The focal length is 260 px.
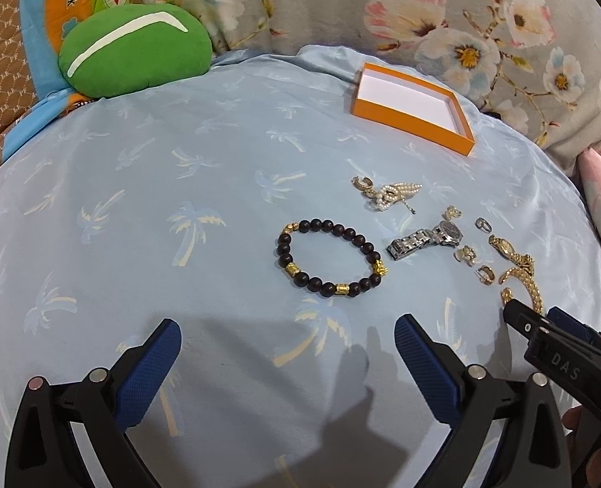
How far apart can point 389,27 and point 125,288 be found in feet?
2.139

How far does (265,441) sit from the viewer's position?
9.1 cm

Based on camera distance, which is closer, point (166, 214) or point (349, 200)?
point (166, 214)

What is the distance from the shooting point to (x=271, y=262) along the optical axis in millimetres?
157

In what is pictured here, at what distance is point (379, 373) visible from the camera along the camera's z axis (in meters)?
0.120

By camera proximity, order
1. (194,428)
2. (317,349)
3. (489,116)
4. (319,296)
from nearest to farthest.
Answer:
(194,428)
(317,349)
(319,296)
(489,116)

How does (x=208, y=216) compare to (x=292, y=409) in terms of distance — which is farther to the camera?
(x=208, y=216)

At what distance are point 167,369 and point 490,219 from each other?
31.7cm

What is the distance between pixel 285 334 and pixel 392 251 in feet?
0.311

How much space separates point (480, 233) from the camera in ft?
0.711

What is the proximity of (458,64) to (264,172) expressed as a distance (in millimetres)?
582

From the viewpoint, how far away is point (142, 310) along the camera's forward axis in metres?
0.121

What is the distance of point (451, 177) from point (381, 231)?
17.6cm

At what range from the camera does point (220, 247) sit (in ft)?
0.518

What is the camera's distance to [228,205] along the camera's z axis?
184 millimetres

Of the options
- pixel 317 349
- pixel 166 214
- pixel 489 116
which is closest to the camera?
pixel 317 349

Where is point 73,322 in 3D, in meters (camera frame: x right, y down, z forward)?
(-0.131, 0.046, 0.104)

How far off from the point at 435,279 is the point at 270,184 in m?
0.147

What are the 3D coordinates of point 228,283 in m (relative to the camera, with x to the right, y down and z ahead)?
(-0.041, 0.023, 0.142)

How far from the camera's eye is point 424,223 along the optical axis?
8.17 inches

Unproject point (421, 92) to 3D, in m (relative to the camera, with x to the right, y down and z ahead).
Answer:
(0.270, -0.327, 0.458)

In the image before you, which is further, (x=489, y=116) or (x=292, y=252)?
(x=489, y=116)

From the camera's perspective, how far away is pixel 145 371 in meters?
0.072
